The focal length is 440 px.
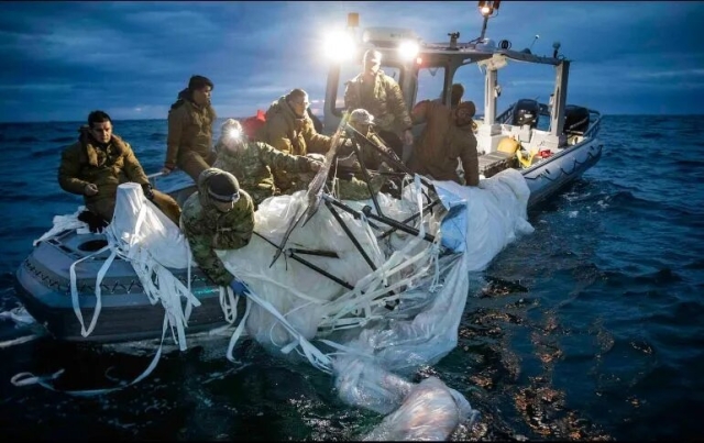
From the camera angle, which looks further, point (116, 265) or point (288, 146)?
point (288, 146)

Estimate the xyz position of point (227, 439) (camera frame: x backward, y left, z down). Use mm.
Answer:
(-3736, 1061, 1852)

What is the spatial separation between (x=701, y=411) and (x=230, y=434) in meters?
4.32

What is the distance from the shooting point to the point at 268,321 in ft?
15.3

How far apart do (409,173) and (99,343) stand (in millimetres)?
3786

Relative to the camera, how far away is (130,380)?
443 centimetres

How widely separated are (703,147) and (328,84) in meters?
25.5

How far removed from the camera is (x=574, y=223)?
32.5ft

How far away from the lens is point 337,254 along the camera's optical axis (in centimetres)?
479

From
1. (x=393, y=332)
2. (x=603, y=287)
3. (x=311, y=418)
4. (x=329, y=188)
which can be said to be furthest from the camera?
(x=603, y=287)

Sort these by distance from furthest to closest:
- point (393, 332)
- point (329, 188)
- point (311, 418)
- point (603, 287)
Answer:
1. point (603, 287)
2. point (329, 188)
3. point (393, 332)
4. point (311, 418)

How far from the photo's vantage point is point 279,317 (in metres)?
4.38

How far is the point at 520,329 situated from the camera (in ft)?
18.1

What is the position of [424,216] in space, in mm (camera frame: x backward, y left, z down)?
(-5359, -879, -67)

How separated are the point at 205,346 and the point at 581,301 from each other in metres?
5.13

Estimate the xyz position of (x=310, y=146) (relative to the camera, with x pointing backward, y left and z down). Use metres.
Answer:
(-6.60, 0.62, -1.12)

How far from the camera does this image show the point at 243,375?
457 cm

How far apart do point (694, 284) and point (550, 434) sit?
15.9 ft

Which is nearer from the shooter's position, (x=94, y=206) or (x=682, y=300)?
(x=94, y=206)

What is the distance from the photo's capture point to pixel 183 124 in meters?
6.06

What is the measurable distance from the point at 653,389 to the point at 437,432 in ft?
8.52

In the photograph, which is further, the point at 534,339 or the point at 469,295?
the point at 469,295

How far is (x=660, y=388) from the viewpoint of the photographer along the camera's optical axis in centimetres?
443
